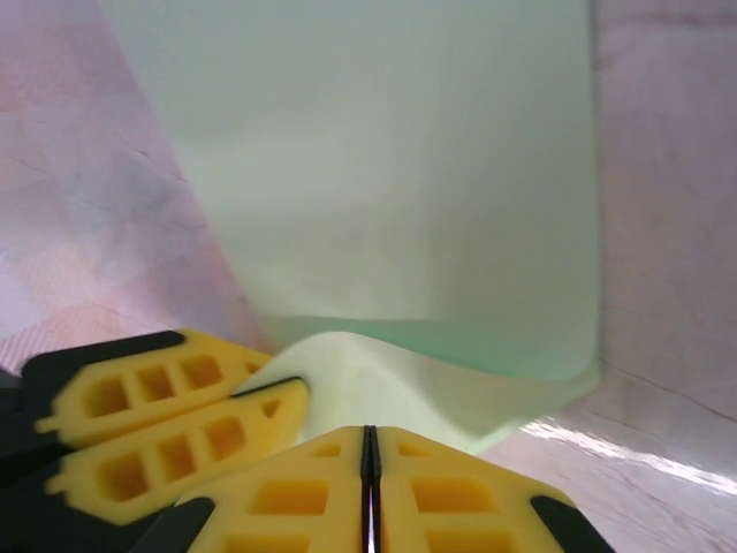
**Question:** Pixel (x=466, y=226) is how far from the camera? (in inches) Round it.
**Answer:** ~3 in

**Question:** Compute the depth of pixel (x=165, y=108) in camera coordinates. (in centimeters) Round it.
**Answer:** ~12 cm

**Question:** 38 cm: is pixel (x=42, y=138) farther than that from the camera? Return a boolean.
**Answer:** False

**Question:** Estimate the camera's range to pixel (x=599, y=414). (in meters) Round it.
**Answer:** ~0.09 m

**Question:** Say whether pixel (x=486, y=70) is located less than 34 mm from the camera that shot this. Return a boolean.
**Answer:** False

